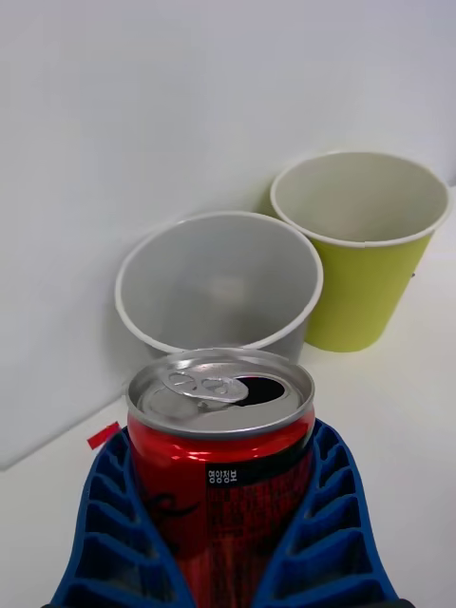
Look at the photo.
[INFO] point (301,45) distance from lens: 16 inches
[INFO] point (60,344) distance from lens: 17 inches
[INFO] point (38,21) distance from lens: 11 inches
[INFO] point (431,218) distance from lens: 17 inches
